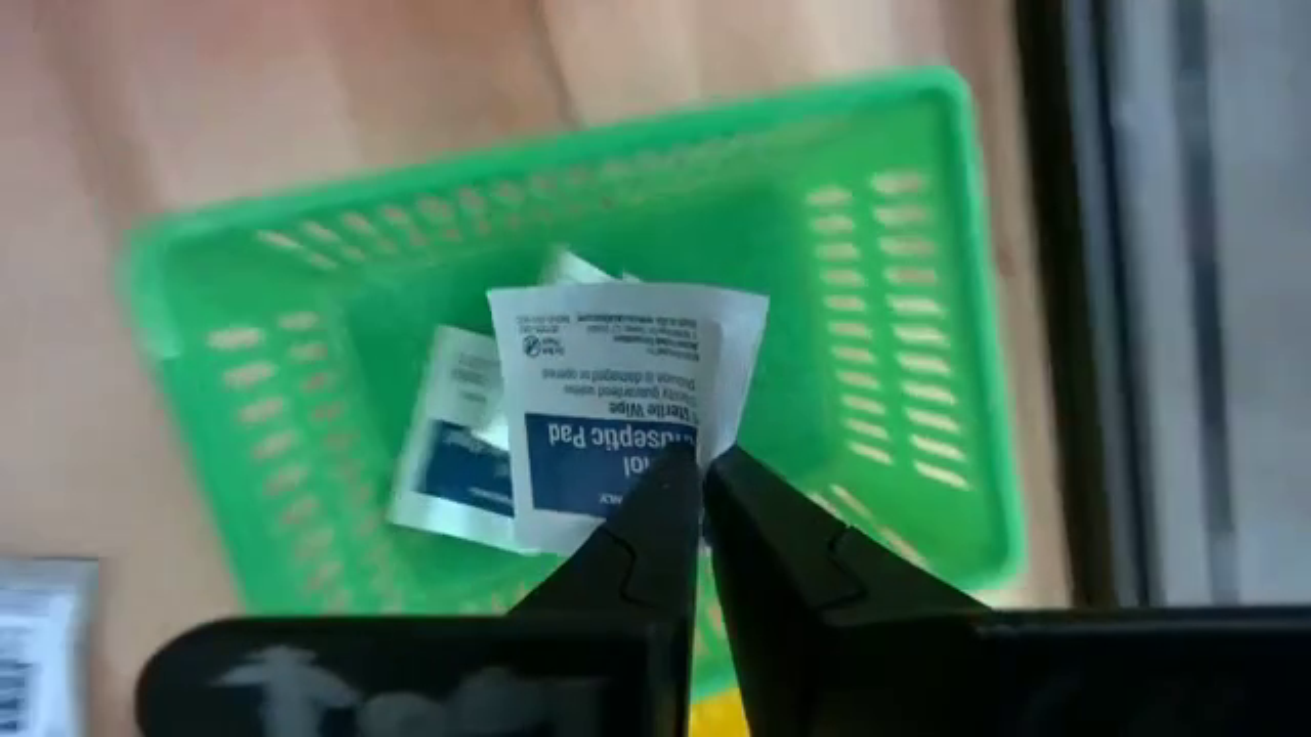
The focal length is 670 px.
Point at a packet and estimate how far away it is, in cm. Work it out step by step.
Position in the image: (625, 355)
Endpoints: (509, 422), (740, 410)
Size in pixels = √((740 - 509)² + (422 - 410)²) = 231 px
True size ≈ 3.9 cm
Distance = focal length · true size / size in pixels = 670 · 3.9 / 231 = 11.3 cm
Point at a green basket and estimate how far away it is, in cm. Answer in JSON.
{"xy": [799, 195], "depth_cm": 17.9}
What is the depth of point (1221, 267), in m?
0.22
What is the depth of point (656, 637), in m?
0.04
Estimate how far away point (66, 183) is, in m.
0.15
